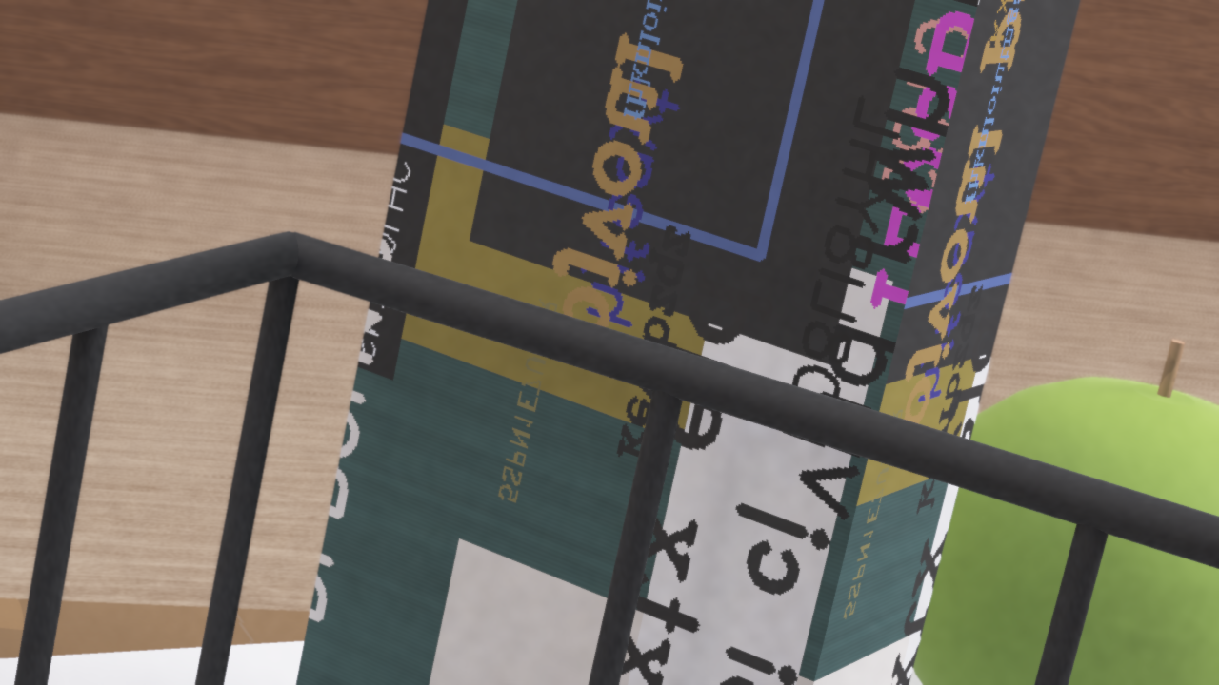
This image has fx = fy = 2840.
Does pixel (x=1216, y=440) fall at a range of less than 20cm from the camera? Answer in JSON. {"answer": false}
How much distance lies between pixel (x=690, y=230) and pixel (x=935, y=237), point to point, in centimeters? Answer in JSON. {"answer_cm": 3.6}
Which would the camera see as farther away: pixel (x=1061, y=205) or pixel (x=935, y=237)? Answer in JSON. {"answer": "pixel (x=1061, y=205)"}
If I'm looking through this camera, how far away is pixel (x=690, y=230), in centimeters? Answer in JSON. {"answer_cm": 40.1}
